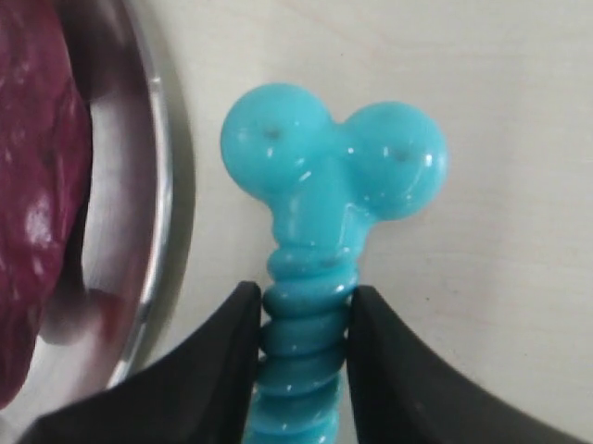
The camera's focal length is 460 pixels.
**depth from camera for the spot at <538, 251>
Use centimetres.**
15.0 cm

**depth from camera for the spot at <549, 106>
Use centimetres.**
15.1 cm

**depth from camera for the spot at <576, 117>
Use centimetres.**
15.1 cm

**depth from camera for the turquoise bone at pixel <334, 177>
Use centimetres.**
11.1 cm

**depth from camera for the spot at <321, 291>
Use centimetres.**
11.0 cm

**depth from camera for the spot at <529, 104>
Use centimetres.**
15.0 cm

